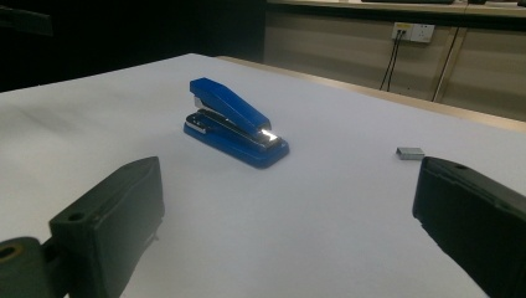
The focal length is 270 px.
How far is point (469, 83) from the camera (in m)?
1.25
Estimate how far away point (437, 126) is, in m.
0.34
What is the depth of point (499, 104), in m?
1.22
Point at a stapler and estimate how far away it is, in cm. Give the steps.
Location: (227, 124)
Edges: (223, 150), (246, 102)
Apparent span = √((246 − 223)² + (150 − 102)²) = 53 px
Actual span ≈ 5.7 cm
Depth = focal length × actual span ÷ apparent span = 270 × 5.7 ÷ 53 = 29.0 cm
